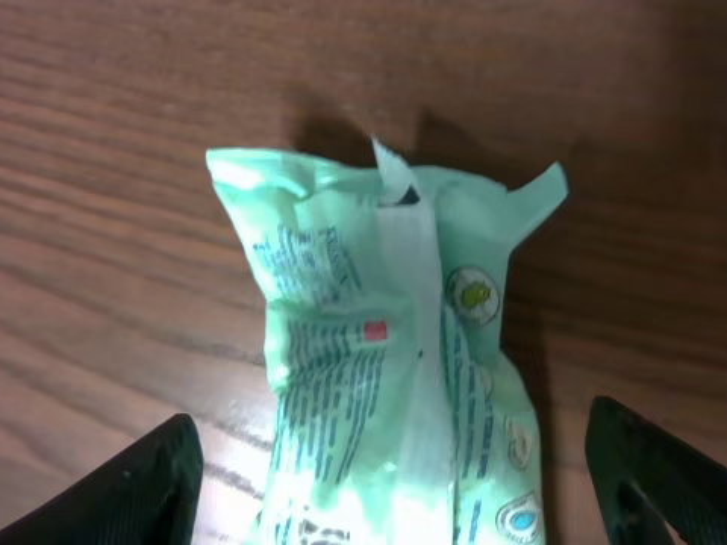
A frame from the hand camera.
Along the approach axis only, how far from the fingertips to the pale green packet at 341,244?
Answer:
3 centimeters
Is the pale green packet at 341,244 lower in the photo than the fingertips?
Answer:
no
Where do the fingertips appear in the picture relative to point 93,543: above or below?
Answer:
above
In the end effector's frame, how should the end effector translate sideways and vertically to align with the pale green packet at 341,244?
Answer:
1 centimeter to the left, then 3 centimeters up
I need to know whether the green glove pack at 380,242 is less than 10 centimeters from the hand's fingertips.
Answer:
yes
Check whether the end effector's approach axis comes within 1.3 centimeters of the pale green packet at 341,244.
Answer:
no
